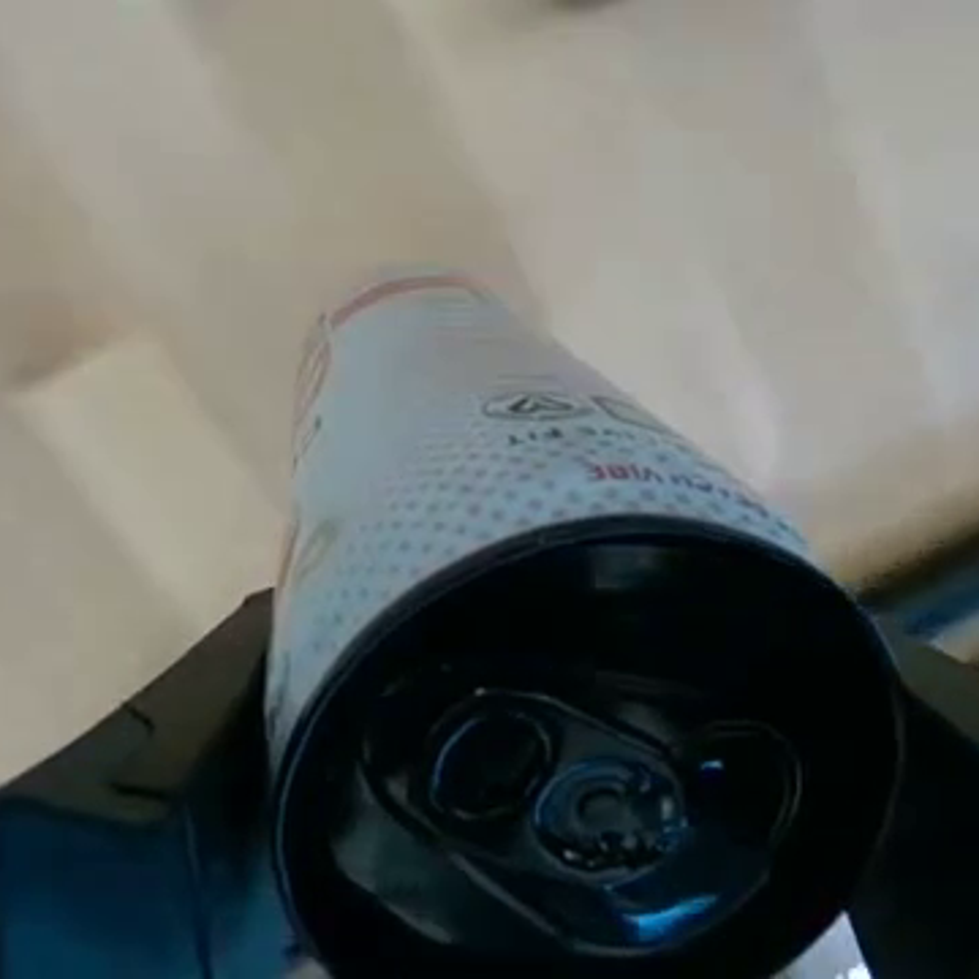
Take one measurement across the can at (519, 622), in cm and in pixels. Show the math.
Real size ~ 5.0 cm
Edge pixels: (276, 622), (868, 622)
Size in pixels = 868 - 276 = 592 px
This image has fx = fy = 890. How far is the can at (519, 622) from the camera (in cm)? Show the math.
Distance = focal length * real size / size in pixels = 890 * 5.0 / 592 = 7.5 cm
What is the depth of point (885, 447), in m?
0.27
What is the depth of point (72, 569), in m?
0.26
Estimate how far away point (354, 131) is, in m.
0.23
